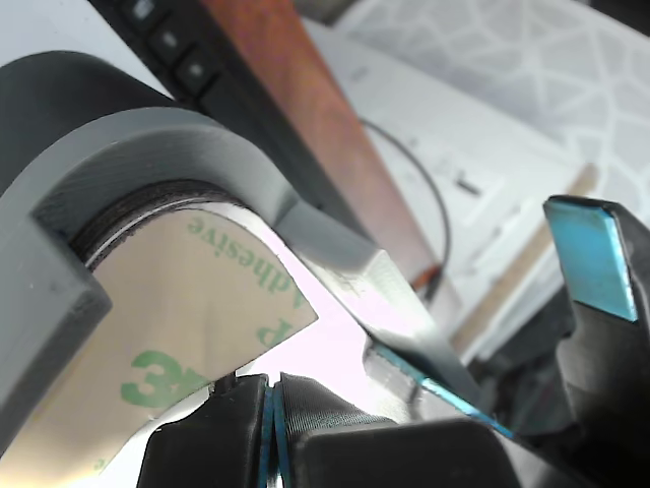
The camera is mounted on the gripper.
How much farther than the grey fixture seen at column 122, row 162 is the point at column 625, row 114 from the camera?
approx. 194.5cm
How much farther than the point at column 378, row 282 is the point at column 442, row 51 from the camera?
approx. 203.1cm
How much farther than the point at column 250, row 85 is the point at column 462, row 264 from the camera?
approx. 117.8cm
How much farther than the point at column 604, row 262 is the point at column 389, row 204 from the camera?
approx. 62.9cm
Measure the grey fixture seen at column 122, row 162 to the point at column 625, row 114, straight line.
approx. 222.0cm
